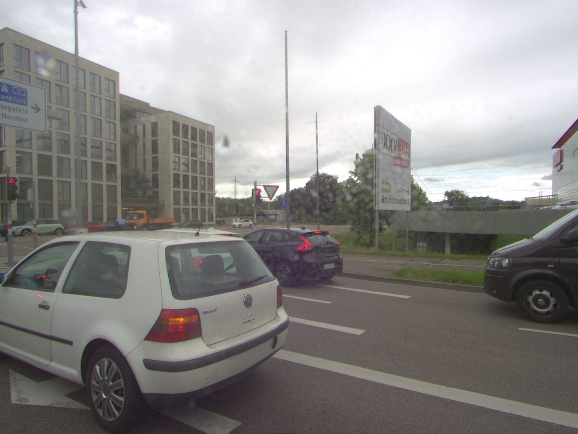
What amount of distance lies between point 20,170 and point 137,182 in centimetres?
2159

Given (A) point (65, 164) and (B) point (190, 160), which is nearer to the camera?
(A) point (65, 164)

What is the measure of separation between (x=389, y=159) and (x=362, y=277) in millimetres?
7782

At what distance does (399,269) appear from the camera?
1093 centimetres

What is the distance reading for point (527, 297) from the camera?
5.76m

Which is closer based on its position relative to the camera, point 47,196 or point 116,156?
point 47,196

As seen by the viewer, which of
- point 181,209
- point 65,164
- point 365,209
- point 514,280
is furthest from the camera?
point 181,209

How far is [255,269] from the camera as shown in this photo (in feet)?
11.8

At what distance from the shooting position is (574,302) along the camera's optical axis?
5711mm

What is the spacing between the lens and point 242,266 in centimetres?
368

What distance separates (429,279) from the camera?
361 inches

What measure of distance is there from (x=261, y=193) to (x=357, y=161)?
1737cm

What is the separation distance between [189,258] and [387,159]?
14287 mm

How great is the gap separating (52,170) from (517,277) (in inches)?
2436

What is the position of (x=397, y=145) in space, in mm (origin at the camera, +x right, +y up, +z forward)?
(5238, 3276, 17190)

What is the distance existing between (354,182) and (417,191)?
13.8 m

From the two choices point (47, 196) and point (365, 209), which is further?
point (47, 196)

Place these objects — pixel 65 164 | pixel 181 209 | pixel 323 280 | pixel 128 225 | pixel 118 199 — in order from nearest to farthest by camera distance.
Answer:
pixel 323 280
pixel 128 225
pixel 65 164
pixel 118 199
pixel 181 209

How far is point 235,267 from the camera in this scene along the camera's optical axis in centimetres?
361

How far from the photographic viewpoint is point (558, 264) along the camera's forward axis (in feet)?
18.2

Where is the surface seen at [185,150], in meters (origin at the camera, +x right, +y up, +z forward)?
(-22.58, 14.02, 77.72)

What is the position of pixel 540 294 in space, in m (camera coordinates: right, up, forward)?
(4.02, -1.20, 5.69)

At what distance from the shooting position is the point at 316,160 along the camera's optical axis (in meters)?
34.5
